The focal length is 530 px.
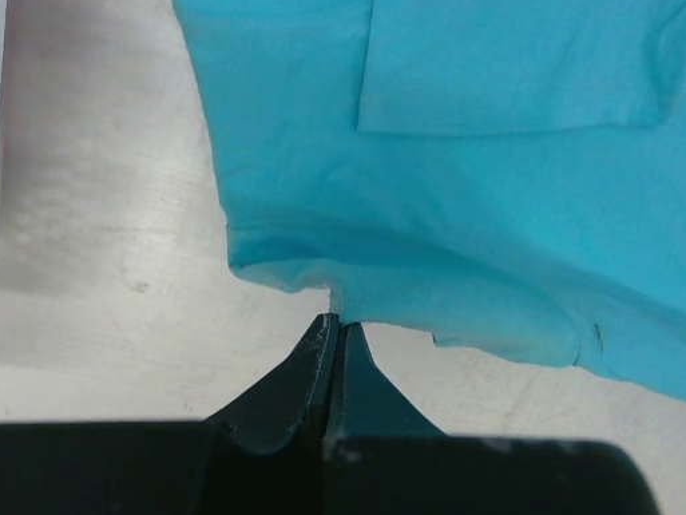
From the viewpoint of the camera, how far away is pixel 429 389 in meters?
0.337

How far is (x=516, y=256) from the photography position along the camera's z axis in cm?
30.3

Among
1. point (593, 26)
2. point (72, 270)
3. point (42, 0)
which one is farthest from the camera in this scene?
point (72, 270)

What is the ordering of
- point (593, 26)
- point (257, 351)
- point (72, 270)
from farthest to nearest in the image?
point (257, 351) > point (72, 270) > point (593, 26)

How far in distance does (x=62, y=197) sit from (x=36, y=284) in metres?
0.053

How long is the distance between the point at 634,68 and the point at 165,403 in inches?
12.86

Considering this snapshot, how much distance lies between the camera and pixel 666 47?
0.270 m

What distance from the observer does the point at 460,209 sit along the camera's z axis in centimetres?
28.8

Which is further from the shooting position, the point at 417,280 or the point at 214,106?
the point at 417,280

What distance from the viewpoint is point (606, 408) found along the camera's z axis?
35.8 centimetres

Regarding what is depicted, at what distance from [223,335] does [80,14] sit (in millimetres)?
176

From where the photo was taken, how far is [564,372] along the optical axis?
13.51 inches

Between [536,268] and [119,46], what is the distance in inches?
9.85

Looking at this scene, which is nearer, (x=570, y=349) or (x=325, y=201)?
(x=325, y=201)

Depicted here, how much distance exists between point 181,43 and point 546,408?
0.314m

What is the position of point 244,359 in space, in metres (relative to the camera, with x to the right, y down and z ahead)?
(-0.059, 0.061, 0.315)

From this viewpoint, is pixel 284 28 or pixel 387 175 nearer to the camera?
pixel 284 28

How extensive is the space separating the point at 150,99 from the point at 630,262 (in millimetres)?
286

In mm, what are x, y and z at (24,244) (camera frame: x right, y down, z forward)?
(-166, -7, 277)

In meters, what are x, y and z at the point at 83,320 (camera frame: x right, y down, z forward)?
(-0.145, 0.035, 0.296)

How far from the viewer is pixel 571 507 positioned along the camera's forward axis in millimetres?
29

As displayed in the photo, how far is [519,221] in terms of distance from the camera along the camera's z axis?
0.967 ft

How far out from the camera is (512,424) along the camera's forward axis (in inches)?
13.97
